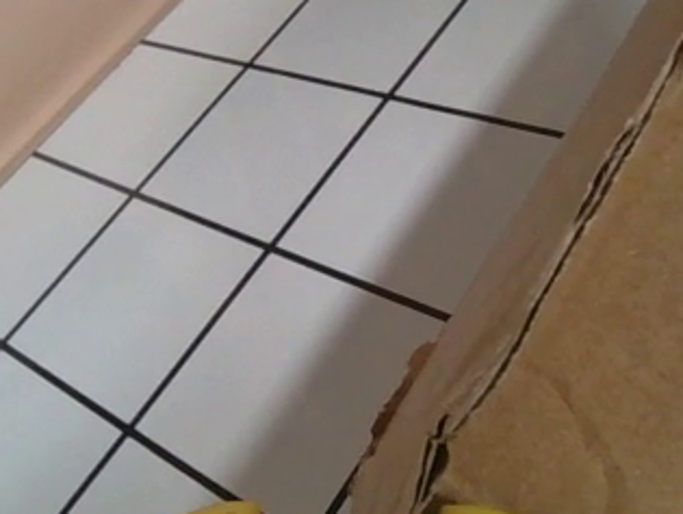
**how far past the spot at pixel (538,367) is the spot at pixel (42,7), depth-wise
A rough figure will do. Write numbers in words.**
four hundred two millimetres

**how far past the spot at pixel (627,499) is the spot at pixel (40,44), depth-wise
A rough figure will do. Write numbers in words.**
four hundred twenty millimetres

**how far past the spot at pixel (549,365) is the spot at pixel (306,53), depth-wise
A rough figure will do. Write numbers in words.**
three hundred fifty-one millimetres

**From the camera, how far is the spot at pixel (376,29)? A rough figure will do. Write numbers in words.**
four hundred sixty-one millimetres

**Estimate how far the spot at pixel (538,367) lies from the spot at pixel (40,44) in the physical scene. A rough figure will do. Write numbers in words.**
four hundred eighty-three millimetres

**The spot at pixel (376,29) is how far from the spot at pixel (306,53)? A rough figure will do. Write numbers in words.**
forty millimetres

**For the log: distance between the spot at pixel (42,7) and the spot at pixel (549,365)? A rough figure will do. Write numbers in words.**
four hundred eighty-five millimetres

